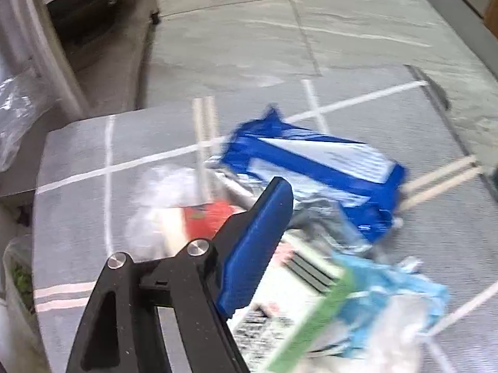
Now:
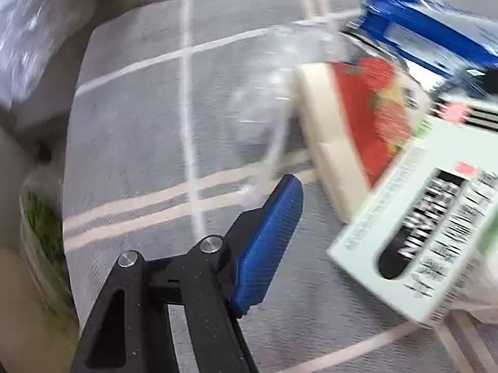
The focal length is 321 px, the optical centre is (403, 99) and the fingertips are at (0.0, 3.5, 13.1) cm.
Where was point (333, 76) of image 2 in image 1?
[183, 219]
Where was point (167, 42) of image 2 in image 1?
[96, 159]
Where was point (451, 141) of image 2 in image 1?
[270, 280]
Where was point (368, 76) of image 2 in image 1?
[211, 219]
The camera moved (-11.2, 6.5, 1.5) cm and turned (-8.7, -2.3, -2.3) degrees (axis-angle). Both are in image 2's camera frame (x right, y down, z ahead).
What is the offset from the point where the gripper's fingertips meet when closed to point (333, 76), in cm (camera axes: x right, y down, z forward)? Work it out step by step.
In image 1: (183, 219)
Lens distortion: too large to triangulate
Estimated depth ≈ 17.8 cm
Right of the camera = (x − centre x) × depth ÷ focal length = (333 − 403) × 17.8 ÷ 321 = -3.9 cm
Down from the camera = (y − centre y) × depth ÷ focal length = (76 − 99) × 17.8 ÷ 321 = -1.3 cm
Offset = (right, down, depth) − fingertips = (-3.9, -1.3, 17.8) − (0.0, 3.5, 13.1) = (-3.9, -4.8, 4.7) cm
Would closing now pinch that exact spot? no
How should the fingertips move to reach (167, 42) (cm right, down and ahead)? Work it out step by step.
In image 1: (96, 159)
Lens distortion: too large to triangulate
Estimated depth ≈ 21.5 cm
Right of the camera ≈ -20.1 cm
Down from the camera ≈ -4.8 cm
Offset = (right, down, depth) − fingertips = (-20.1, -4.8, 21.5) − (0.0, 3.5, 13.1) = (-20.1, -8.3, 8.4) cm
Would closing now pinch that exact spot? no
